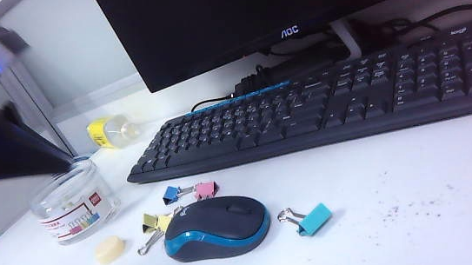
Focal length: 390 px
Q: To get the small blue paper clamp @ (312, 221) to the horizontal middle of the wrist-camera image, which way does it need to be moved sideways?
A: left
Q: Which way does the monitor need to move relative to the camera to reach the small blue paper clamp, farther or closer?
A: closer
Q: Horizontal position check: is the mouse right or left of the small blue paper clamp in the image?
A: left
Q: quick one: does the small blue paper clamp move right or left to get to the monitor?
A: left
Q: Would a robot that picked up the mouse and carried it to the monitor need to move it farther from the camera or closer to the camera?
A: farther
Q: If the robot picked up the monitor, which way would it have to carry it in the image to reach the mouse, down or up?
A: down
